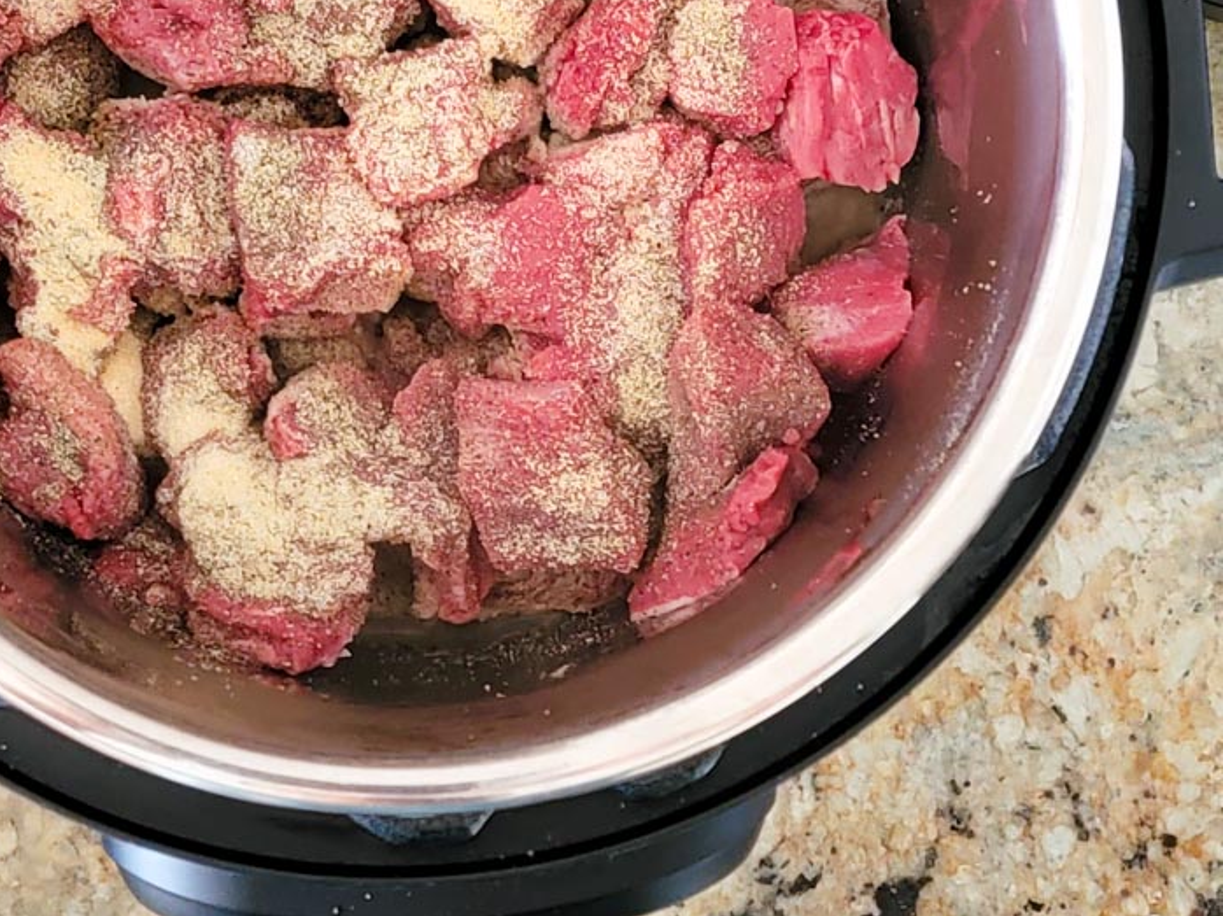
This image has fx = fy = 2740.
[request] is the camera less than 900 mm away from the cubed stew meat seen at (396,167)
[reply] yes
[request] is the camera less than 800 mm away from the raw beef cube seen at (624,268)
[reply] yes
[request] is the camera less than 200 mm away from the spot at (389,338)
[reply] no
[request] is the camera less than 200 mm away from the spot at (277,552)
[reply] no
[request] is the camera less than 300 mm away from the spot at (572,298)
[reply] no
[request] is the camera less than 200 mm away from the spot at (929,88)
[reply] no
